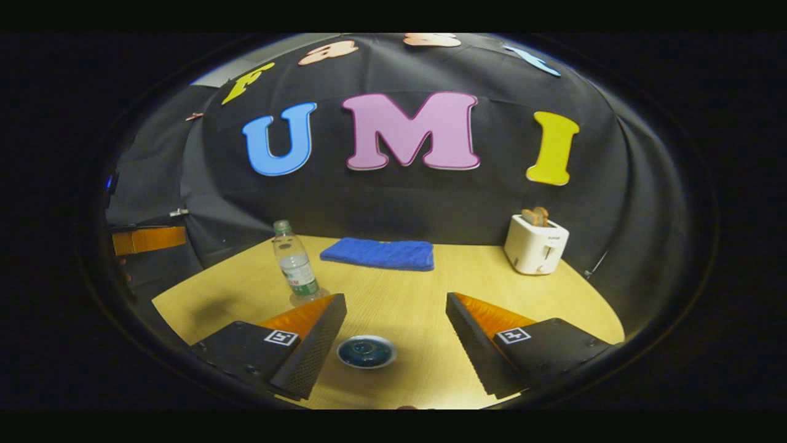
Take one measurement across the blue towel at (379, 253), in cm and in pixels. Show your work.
Actual size ≈ 34.0 cm
Edge pixels: (324, 251), (432, 256)
Size in pixels = √((432 − 324)² + (256 − 251)²) = 108 px
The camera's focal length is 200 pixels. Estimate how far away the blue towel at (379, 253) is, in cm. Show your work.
Distance = focal length × actual size ÷ size in pixels = 200 × 34.0 ÷ 108 = 63.0 cm
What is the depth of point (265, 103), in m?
0.489
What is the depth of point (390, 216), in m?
0.646
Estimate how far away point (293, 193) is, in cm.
64.1
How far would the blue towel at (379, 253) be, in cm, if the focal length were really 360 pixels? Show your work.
Distance = focal length × actual size ÷ size in pixels = 360 × 34.0 ÷ 108 = 113.3 cm
